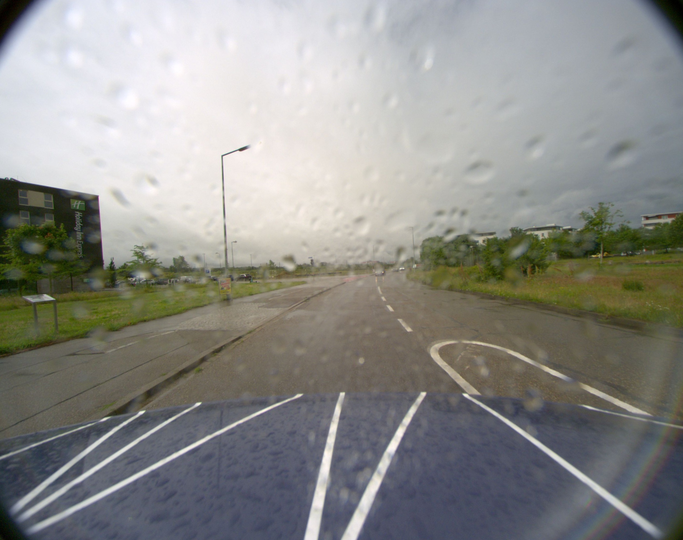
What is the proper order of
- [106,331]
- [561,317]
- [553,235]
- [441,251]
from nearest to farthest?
[106,331]
[561,317]
[553,235]
[441,251]

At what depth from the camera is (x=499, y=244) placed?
70125mm

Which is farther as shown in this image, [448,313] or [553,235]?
[553,235]

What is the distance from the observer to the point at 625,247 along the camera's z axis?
2718 inches

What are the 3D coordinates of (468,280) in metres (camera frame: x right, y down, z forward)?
(7.97, 0.48, 15.21)

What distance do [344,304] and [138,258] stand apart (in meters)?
29.0

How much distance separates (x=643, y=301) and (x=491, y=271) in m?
8.51

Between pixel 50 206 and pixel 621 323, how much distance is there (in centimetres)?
6454

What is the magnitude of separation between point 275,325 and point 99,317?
8480mm

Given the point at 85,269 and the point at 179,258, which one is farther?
the point at 179,258

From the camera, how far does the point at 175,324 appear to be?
8.08 meters

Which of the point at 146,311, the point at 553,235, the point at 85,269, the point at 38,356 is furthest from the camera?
the point at 553,235

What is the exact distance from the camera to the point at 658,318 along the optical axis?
5.35 metres

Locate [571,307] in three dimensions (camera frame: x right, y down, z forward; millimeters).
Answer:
(7213, 1088, 7571)

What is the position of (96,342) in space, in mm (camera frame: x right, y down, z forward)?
(-6147, 1733, 5995)

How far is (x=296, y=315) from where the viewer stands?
9.12 m

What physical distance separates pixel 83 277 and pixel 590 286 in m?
55.1

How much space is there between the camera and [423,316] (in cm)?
800

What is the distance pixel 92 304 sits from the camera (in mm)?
16387

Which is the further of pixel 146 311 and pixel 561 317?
pixel 146 311

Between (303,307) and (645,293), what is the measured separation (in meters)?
12.8

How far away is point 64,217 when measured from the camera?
37.8 m

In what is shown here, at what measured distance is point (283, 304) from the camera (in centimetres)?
1162
